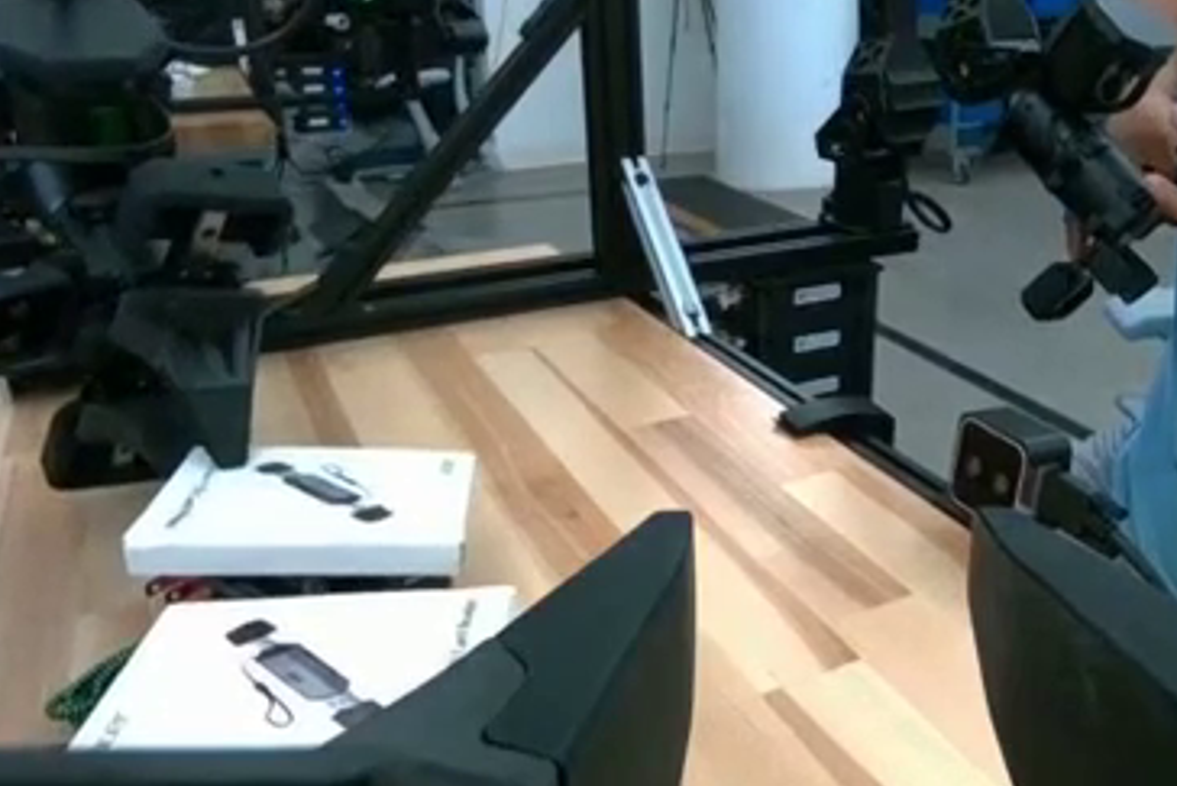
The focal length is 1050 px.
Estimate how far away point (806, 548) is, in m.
0.46
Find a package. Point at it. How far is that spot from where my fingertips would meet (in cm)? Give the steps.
Where the fingertips would meet: pixel (844, 558), depth ~ 11.0 cm
Package: pixel (357, 509), depth ~ 39.1 cm
Forward = object depth - fingertip depth = 39.1 - 11.0 = 28.1 cm
Right of the fingertips ~ -15.6 cm
Down from the fingertips ~ 3.1 cm
Distance = sqrt(forward**2 + right**2 + down**2) = sqrt(28.1**2 + (-15.6)**2 + 3.1**2) = 32.3 cm
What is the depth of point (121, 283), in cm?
43.2
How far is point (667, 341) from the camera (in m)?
0.72
